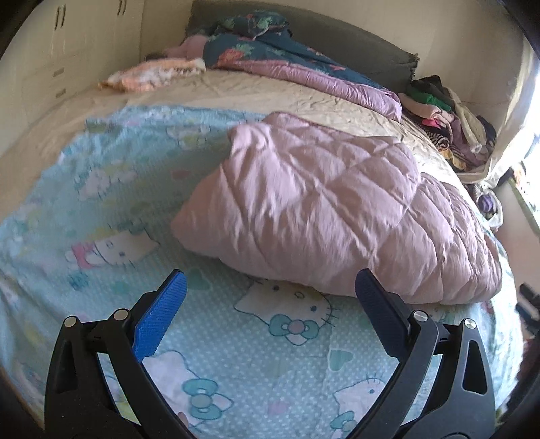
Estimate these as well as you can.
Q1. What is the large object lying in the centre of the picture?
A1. A mauve-pink quilted puffy garment

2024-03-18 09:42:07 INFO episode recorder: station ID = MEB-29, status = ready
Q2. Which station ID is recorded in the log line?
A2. The station ID recorded in the log line is MEB-29.

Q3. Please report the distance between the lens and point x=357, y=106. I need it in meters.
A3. About 0.902 m.

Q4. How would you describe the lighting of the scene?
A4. Bright, with light coming from the right

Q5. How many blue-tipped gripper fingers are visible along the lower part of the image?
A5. There are four blue-tipped gripper fingers visible.

